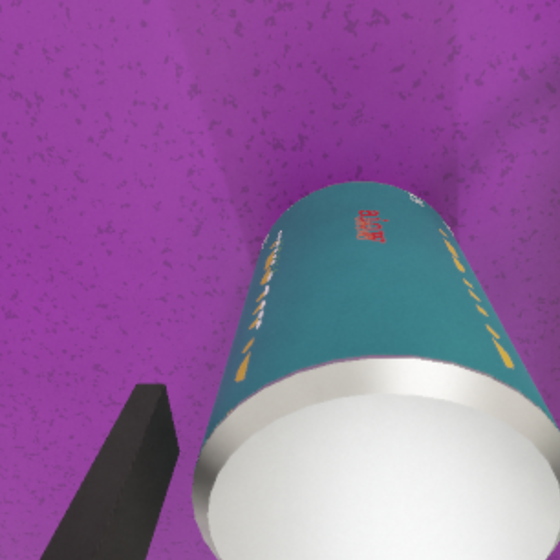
**how much further is the spot at pixel (540, 77) than the can at (377, 425) from the cam
Report lengths in millimeters. Just the number.**
74

**What is the Euclidean distance between the spot at pixel (540, 77) and the can at (377, 425) in millimeters? Just the number.**
130

**Q: distance between the spot at pixel (196, 491) and the spot at pixel (321, 75) in millimeters? Just the number.**
126

**Depth order question: does the spot at pixel (180, 304) come after the spot at pixel (174, 50) going away from the camera? (yes/no)**
Yes

**what is distance of the spot at pixel (363, 174) to the camera
Report lengths in millimeters. Just the number.**
177

**Guess how far the spot at pixel (467, 240) is from the lens. Report lengths in millimeters. Just the number.**
184

